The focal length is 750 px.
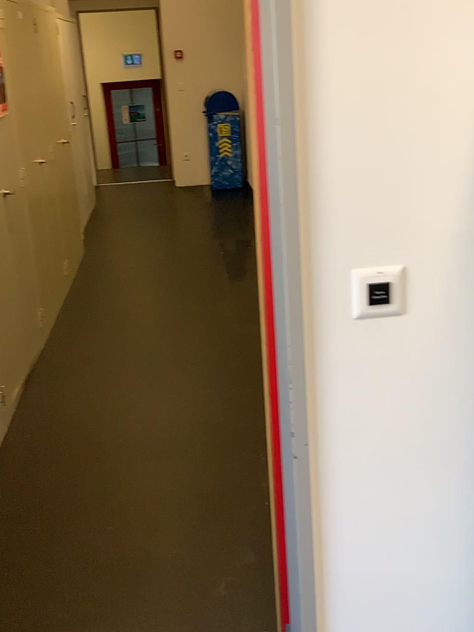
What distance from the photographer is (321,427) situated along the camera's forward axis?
139 centimetres

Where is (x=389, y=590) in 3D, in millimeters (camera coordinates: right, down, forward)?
(299, 538, 1527)

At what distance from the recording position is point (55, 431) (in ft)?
10.9

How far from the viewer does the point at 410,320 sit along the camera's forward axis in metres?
1.33

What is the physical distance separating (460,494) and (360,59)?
835 millimetres

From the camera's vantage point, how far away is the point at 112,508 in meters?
2.74

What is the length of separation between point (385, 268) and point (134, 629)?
142 cm

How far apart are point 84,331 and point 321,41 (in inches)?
137

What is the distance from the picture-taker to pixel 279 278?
1.45m

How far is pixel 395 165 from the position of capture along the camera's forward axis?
1.23m

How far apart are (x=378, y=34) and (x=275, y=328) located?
60 centimetres

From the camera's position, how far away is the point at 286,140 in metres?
1.21

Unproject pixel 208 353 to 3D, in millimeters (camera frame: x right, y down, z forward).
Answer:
(-152, 196, 4048)

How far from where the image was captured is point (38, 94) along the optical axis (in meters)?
4.66

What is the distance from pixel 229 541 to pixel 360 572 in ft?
3.59

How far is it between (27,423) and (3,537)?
0.82 meters

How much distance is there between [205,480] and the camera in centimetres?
289

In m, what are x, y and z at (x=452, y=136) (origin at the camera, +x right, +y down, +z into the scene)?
(0.36, -0.30, 1.22)
